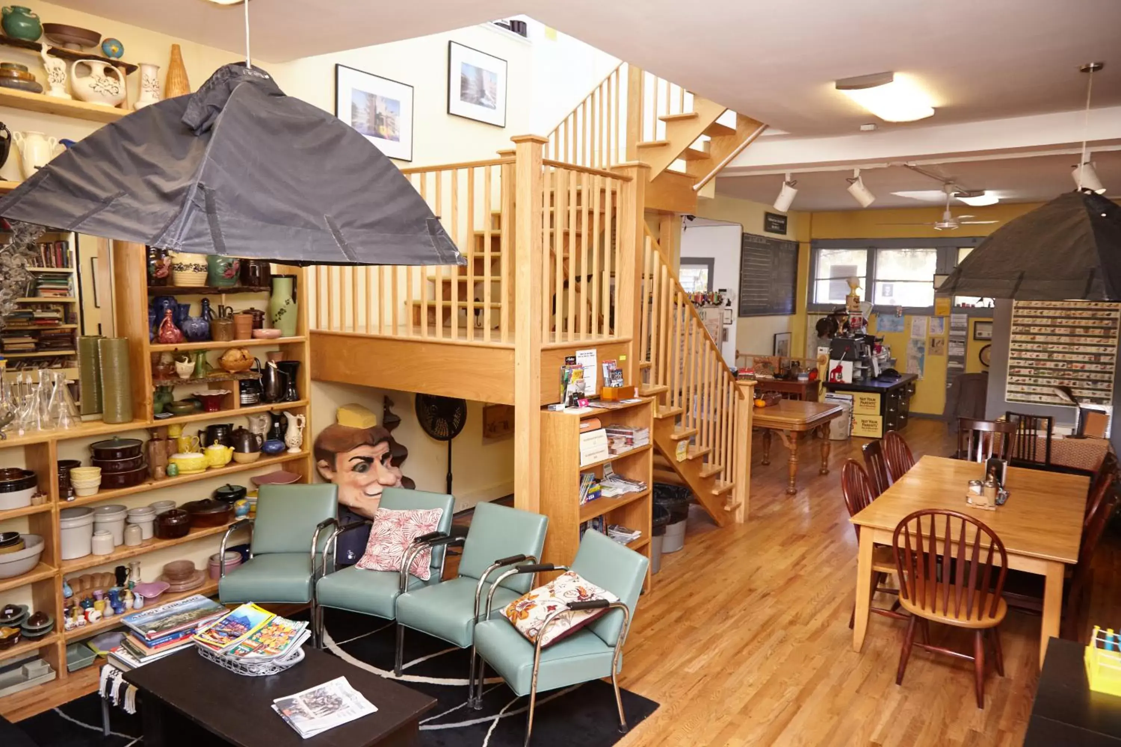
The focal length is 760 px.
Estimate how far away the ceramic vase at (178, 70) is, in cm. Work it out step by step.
Endpoints: (177, 43), (177, 96)
Real size ≈ 27.6 cm
Apparent size = 96 - 43 = 53 px
Distance = focal length * real size / apparent size = 760 * 27.6 / 53 = 395.8 cm
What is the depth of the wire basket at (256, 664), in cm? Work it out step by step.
Endpoints: (198, 653), (305, 655)
Real size ≈ 39.1 cm
Apparent size = sqrt((305 - 198)^2 + (655 - 653)^2) = 107 px
Distance = focal length * real size / apparent size = 760 * 39.1 / 107 = 277.7 cm
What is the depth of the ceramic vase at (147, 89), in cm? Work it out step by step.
Endpoints: (147, 63), (141, 108)
Real size ≈ 23.2 cm
Apparent size = sqrt((147 - 141)^2 + (108 - 63)^2) = 45 px
Distance = focal length * real size / apparent size = 760 * 23.2 / 45 = 391.8 cm
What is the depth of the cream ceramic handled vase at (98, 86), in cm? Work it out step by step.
Endpoints: (70, 83), (125, 83)
Real size ≈ 26.4 cm
Apparent size = 125 - 70 = 55 px
Distance = focal length * real size / apparent size = 760 * 26.4 / 55 = 364.8 cm
